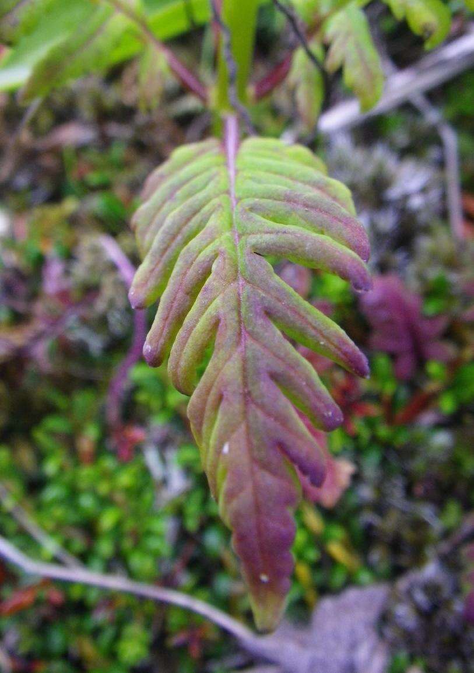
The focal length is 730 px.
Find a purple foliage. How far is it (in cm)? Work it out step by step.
Location: (402, 326)
Edge pixels: (374, 279), (425, 360)
Size in the image = sqrt((425 - 374)^2 + (360 - 279)^2) = 96 px
Real size ≈ 1.7 cm
Distance from the camera = focal length * real size / size in the image = 730 * 1.7 / 96 = 12.9 cm
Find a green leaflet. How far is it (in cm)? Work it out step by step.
Location: (246, 327)
Edge pixels: (231, 117), (271, 626)
Size in the image = sqrt((271 - 231)^2 + (626 - 117)^2) = 511 px
Real size ≈ 5.9 cm
Distance from the camera = focal length * real size / size in the image = 730 * 5.9 / 511 = 8.4 cm
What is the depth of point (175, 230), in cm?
9.3
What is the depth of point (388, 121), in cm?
15.4
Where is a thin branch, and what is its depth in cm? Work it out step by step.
Location: (136, 339)
Edge pixels: (115, 241), (117, 429)
Size in the image = sqrt((117 - 115)^2 + (429 - 241)^2) = 188 px
Real size ≈ 3.5 cm
Distance from the camera = focal length * real size / size in the image = 730 * 3.5 / 188 = 13.6 cm
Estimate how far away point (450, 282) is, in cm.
13.7
